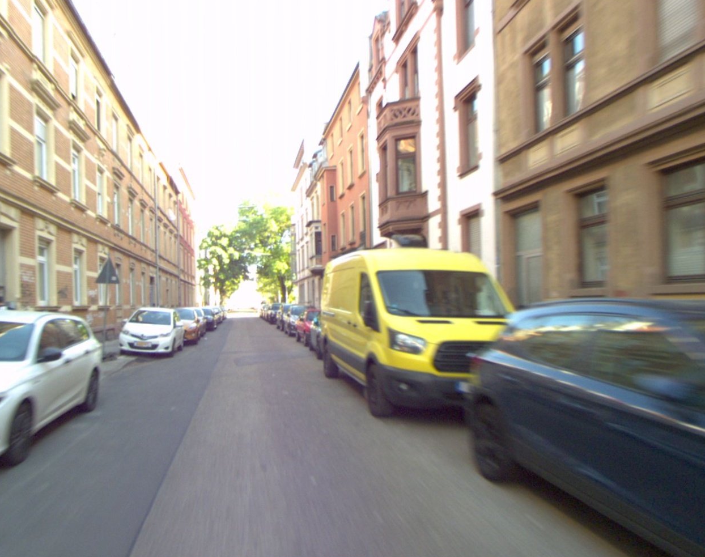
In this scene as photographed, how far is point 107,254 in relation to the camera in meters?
19.8

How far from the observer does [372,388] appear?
7116mm

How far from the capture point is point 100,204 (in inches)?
781

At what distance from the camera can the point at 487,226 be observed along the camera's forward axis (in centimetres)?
1460

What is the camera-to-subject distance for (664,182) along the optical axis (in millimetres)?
9312

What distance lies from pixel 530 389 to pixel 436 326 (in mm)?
2885

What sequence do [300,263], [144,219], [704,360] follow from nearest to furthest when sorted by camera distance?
[704,360], [144,219], [300,263]

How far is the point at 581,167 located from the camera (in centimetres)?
1058

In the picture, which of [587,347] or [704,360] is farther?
[587,347]

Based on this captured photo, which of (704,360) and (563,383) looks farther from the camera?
(563,383)

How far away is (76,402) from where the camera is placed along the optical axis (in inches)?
249

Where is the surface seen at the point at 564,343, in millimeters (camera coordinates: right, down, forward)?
(1459, 486, 4168)

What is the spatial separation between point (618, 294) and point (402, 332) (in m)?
4.90

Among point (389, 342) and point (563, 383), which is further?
point (389, 342)

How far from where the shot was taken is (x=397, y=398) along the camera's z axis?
633cm

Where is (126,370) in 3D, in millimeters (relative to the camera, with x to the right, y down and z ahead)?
(-6019, 2430, 12577)

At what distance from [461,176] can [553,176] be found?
16.7ft

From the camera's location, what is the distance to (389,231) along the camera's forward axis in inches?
758

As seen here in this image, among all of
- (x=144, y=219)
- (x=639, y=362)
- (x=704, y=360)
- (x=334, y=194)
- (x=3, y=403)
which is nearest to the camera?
(x=704, y=360)

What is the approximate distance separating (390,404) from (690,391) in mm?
3809

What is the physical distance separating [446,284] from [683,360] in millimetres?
4738

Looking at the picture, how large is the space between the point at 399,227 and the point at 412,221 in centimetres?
48

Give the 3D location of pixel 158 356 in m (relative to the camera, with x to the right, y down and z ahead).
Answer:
(-6.35, 2.53, 15.63)
